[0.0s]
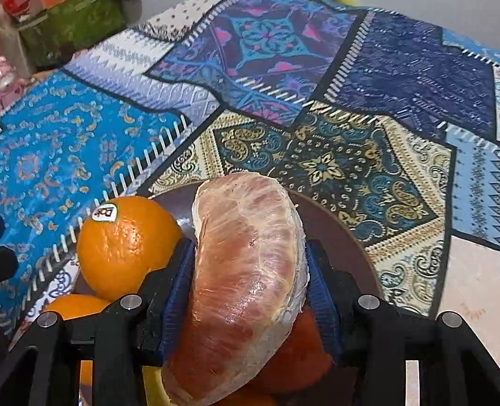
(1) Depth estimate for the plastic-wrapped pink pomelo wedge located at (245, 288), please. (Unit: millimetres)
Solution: 98
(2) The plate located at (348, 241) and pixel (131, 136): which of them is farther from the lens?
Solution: pixel (131, 136)
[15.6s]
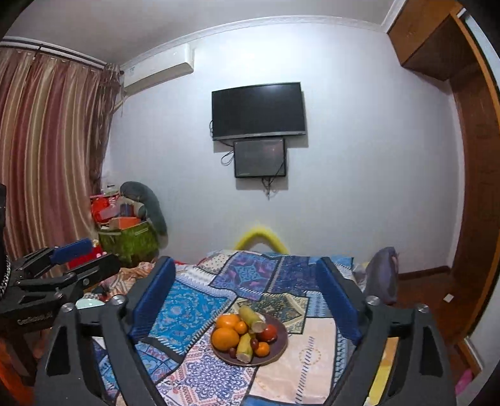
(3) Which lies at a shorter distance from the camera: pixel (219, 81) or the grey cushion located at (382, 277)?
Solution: grey cushion located at (382, 277)
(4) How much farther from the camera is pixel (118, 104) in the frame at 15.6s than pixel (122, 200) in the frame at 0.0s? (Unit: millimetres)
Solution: 1587
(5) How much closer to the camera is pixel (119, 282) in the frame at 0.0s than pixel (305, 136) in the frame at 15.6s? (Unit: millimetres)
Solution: 1290
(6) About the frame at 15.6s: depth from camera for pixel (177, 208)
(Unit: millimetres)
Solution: 1729
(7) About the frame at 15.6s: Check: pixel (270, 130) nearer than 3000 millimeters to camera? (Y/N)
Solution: Y.
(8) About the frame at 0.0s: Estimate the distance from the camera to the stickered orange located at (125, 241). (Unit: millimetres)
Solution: 140
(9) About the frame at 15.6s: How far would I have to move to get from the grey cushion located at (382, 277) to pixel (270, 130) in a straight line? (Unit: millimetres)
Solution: 1417
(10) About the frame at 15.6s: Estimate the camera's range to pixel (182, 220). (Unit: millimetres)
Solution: 1736
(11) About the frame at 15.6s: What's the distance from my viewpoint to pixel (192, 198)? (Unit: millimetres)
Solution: 1689
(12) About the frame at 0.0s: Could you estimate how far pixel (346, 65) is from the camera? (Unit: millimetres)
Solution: 311
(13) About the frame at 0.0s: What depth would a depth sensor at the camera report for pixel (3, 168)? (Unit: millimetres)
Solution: 226
